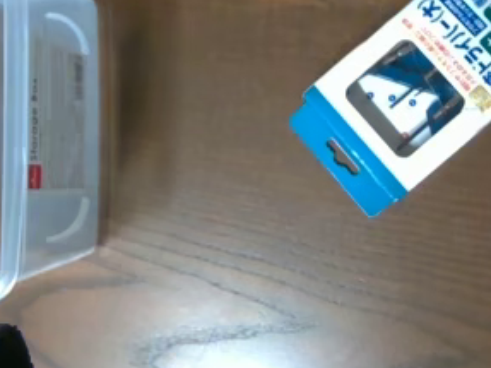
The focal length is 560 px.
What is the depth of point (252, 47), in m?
0.33
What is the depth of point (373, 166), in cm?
29.2
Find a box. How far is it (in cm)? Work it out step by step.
Position in the image: (488, 29)
Opposite edges: (390, 19), (484, 126)
Size in pixels = √((484 - 390)² + (126 - 19)²) = 142 px
Actual size ≈ 7.3 cm
Distance = focal length · actual size / size in pixels = 560 · 7.3 / 142 = 28.8 cm
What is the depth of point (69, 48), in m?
0.31
